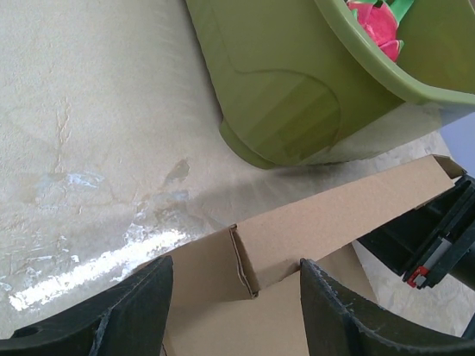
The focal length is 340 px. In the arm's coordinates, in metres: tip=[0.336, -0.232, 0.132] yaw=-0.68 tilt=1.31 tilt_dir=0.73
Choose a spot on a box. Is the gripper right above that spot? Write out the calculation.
Box: at (235, 349)
Going straight down, the gripper lands at: (235, 265)
Error right in the picture ≈ 0.068 m
Error up in the picture ≈ -0.030 m
Picture right, in the arm's axes = (cos(yaw), sin(yaw)) = (cos(-0.68), sin(-0.68)) = (0.778, -0.629)
Picture up, in the arm's axes = (-sin(yaw), cos(yaw)) = (0.629, 0.778)
Move = error right * picture right + error up * picture up = 0.068 * (0.778, -0.629) + (-0.030) * (0.629, 0.778) = (0.034, -0.066) m
New position = tip + move = (0.336, -0.232) + (0.034, -0.066) = (0.370, -0.298) m
Distance to move = sqrt(0.034^2 + (-0.066)^2) = 0.074 m
Lined up (within 0.02 m)? 0.074 >= 0.02, so no
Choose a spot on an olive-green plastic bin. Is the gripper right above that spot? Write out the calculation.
Olive-green plastic bin: at (310, 94)
Going straight down, the gripper lands at: (235, 265)
Error right in the picture ≈ 0.059 m
Error up in the picture ≈ 0.132 m
Picture right, in the arm's axes = (cos(yaw), sin(yaw)) = (cos(-0.68), sin(-0.68)) = (0.778, -0.629)
Picture up, in the arm's axes = (-sin(yaw), cos(yaw)) = (0.629, 0.778)
Move = error right * picture right + error up * picture up = 0.059 * (0.778, -0.629) + 0.132 * (0.629, 0.778) = (0.129, 0.066) m
New position = tip + move = (0.336, -0.232) + (0.129, 0.066) = (0.465, -0.166) m
Distance to move = sqrt(0.129^2 + 0.066^2) = 0.145 m
Lined up (within 0.02 m)? 0.145 >= 0.02, so no
